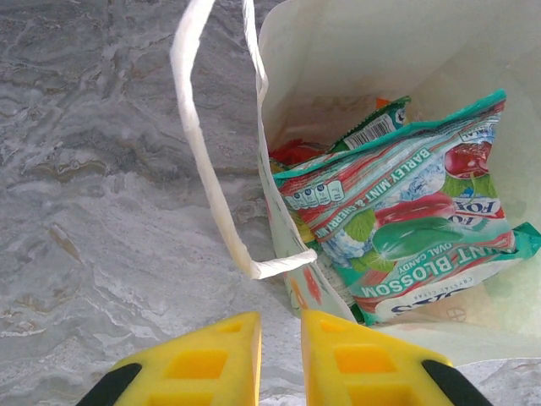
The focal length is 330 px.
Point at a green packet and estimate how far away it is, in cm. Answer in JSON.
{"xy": [387, 118], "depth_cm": 23.1}
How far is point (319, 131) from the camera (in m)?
0.36
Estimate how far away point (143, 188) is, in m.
0.38
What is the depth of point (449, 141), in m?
0.17
